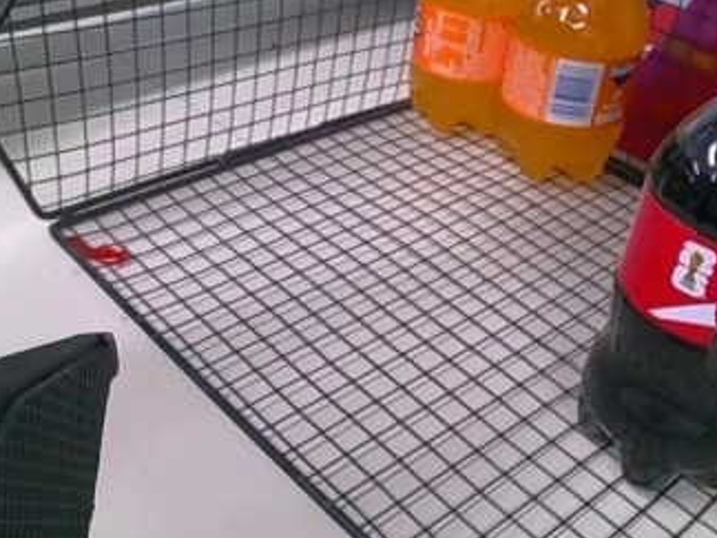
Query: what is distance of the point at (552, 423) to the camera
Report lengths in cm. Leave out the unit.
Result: 31.1
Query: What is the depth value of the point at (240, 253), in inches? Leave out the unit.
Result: 14.7
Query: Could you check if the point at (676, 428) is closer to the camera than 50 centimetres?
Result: yes
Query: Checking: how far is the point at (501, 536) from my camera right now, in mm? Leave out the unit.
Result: 267
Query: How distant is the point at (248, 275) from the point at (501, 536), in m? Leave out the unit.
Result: 0.153
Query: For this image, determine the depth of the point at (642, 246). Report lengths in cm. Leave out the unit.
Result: 25.3
